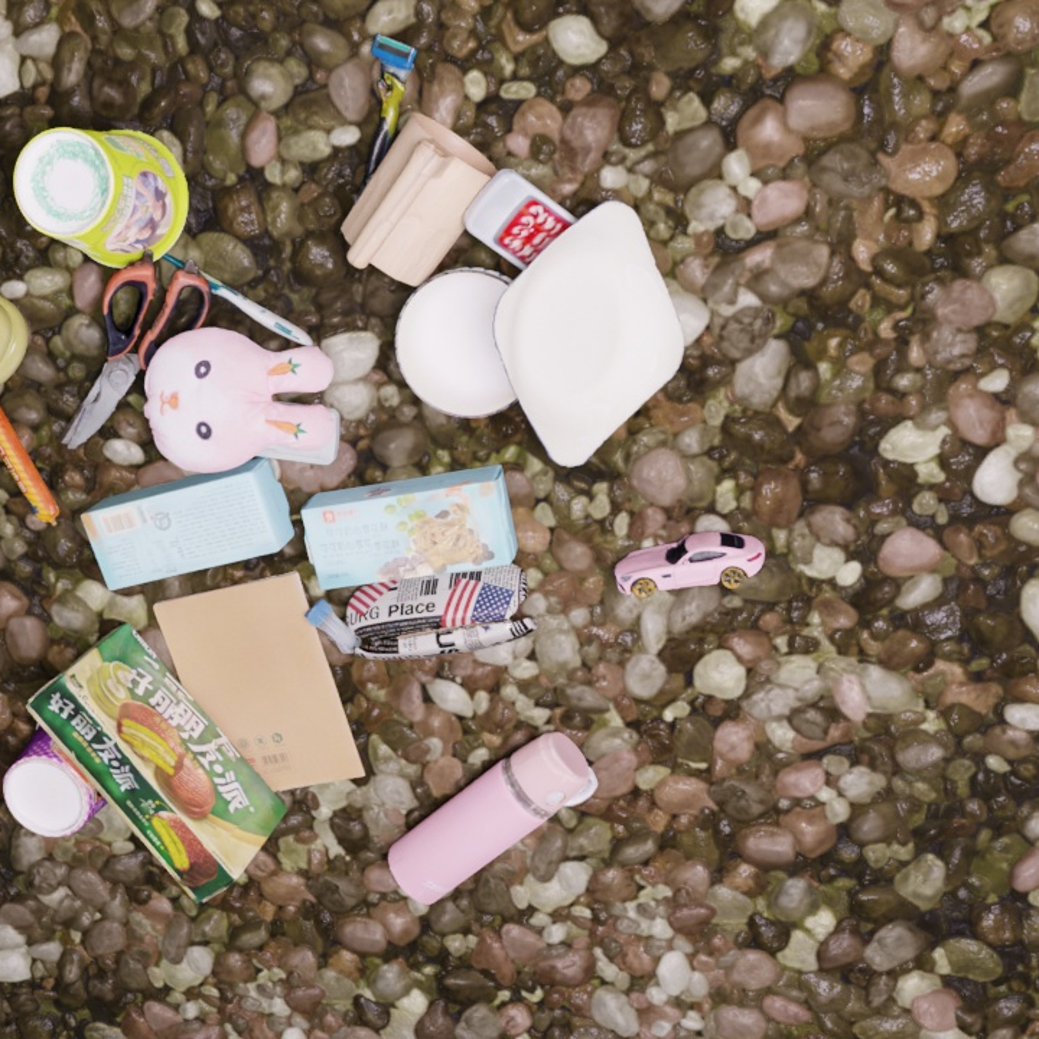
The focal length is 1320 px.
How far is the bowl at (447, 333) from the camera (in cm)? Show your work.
Opposite edges: (462, 267), (462, 418)
True size across the view ≈ 12.0 cm
Apparent size = 418 - 267 = 151 px
Distance from the camera = focal length × true size / apparent size = 1320 × 12.0 / 151 = 104.9 cm
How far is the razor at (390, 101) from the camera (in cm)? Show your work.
Opposite edges: (378, 34), (369, 180)
True size across the view ≈ 11.5 cm
Apparent size = √((378 - 369)² + (180 - 34)²) = 146 px
Distance from the camera = focal length × true size / apparent size = 1320 × 11.5 / 146 = 104.0 cm
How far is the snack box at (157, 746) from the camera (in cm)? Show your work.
Opposite edges: (74, 663), (249, 864)
True size across the view ≈ 24.1 cm
Apparent size = √((249 - 74)² + (864 - 663)²) = 267 px
Distance from the camera = focal length × true size / apparent size = 1320 × 24.1 / 267 = 119.1 cm
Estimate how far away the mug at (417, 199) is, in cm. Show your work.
Opposite edges: (449, 128), (362, 269)
True size across the view ≈ 12.5 cm
Apparent size = √((449 - 362)² + (269 - 128)²) = 166 px
Distance from the camera = focal length × true size / apparent size = 1320 × 12.5 / 166 = 99.4 cm
